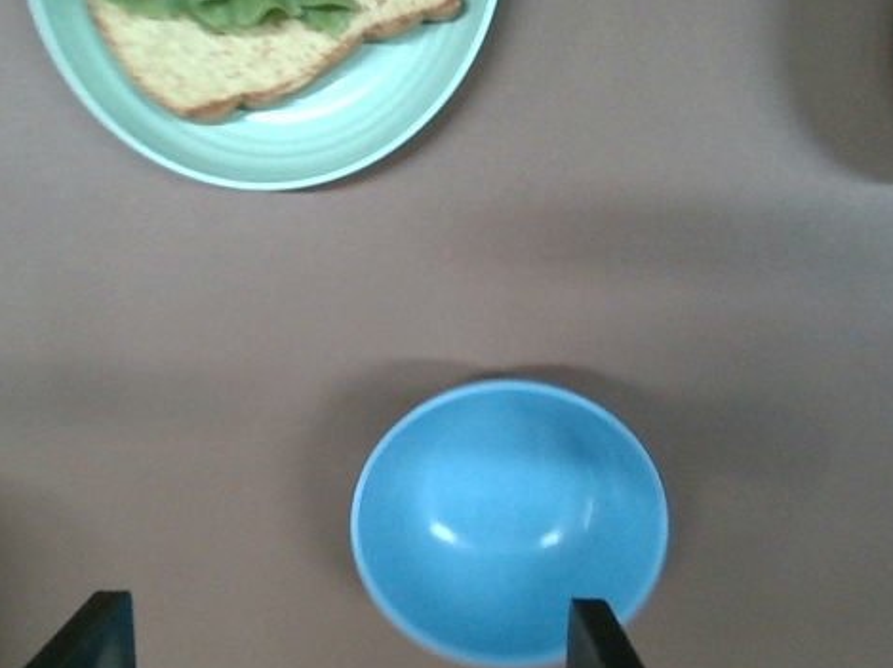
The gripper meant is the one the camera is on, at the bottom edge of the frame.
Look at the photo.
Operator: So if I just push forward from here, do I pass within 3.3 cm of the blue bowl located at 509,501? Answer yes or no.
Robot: no
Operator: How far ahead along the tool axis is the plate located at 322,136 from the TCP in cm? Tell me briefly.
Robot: 17.6 cm more.
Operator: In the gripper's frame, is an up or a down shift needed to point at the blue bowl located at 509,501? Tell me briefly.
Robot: The gripper should go down.
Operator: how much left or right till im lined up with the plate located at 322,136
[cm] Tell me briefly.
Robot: 2.4 cm left.
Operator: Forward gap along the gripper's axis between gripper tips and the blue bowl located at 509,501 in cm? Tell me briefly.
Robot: 20.2 cm forward.
